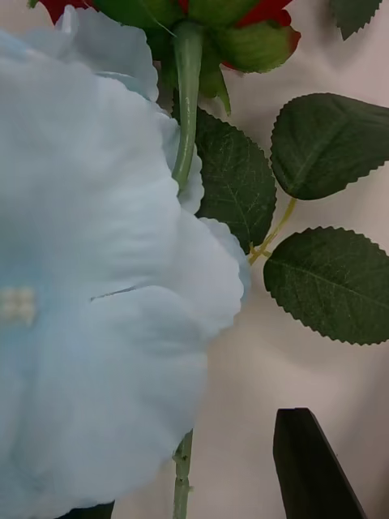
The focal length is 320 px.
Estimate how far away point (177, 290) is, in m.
0.058
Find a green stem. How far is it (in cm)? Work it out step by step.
Pixel: (188, 42)
Opposite edges: (187, 180), (189, 21)
Apparent size = sqrt((189 - 187)^2 + (180 - 21)^2) = 159 px
Physical size: about 4.4 cm
Depth = focal length * physical size / apparent size = 320 * 4.4 / 159 = 8.9 cm
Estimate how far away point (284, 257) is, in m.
0.103
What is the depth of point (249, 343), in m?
0.142
